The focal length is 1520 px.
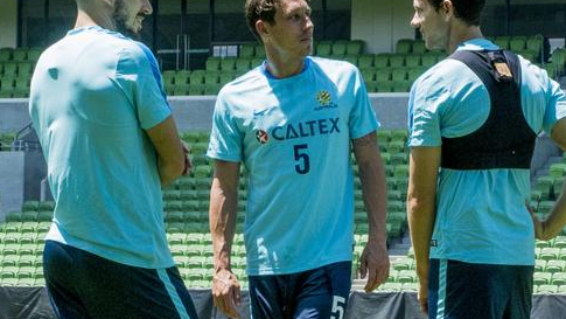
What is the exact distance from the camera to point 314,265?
268 inches

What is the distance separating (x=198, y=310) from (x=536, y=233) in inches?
761

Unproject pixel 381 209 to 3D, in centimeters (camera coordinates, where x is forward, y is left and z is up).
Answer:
(687, -44, -23)

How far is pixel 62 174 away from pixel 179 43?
3535 centimetres

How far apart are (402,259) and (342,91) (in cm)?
2093

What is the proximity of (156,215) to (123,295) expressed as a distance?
31cm

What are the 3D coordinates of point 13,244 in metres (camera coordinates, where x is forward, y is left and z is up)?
(30.70, 5.43, -1.72)

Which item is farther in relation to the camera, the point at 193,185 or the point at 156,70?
the point at 193,185

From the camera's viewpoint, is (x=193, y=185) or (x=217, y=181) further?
(x=193, y=185)

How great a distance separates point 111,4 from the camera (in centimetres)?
560

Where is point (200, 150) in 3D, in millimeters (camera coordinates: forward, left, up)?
(33814, 1843, 208)

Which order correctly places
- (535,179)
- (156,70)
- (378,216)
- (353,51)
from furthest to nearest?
(353,51) > (535,179) > (378,216) > (156,70)

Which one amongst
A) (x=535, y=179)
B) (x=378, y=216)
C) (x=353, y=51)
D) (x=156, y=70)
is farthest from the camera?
(x=353, y=51)

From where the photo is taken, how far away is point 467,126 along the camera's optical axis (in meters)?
5.58

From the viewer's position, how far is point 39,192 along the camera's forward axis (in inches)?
1397

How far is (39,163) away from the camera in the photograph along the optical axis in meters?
35.6

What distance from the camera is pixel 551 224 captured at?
6006mm

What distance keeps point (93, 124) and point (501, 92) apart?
4.94 ft

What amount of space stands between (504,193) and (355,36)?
109 ft

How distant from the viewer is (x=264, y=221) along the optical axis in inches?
272

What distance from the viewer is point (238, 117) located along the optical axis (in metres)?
6.98

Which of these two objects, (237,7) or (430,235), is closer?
(430,235)

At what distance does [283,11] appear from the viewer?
23.0 ft
